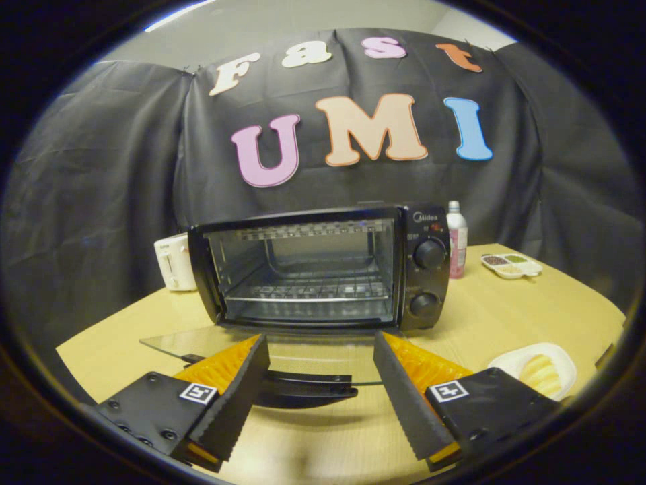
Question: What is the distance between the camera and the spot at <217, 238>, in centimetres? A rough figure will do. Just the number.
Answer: 29

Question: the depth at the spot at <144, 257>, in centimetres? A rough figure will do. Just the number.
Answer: 72

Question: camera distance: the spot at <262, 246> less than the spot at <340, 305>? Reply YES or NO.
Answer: NO

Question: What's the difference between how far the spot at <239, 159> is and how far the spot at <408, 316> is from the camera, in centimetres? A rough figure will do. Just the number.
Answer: 50

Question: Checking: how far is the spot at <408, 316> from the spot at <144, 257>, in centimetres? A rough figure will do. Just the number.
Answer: 100

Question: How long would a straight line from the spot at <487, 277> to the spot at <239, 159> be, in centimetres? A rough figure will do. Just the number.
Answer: 92

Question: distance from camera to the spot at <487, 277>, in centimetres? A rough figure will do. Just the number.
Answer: 41

